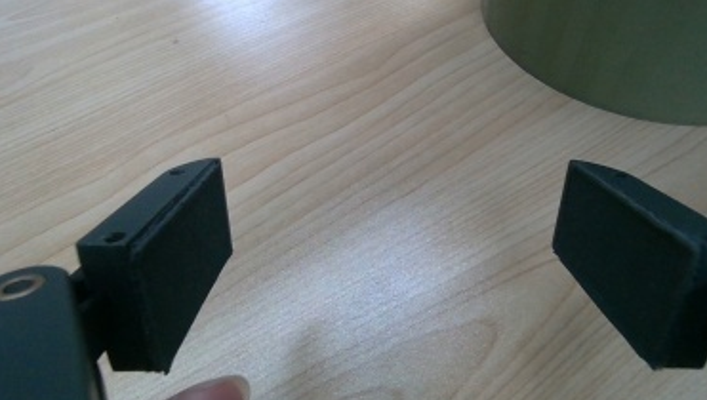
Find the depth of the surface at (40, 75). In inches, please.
8.8
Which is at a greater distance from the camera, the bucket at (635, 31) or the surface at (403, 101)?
surface at (403, 101)
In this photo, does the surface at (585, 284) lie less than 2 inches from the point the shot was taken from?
no
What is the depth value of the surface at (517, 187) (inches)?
6.1
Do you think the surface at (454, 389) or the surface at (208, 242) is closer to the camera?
surface at (208, 242)
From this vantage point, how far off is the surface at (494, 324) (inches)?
5.1
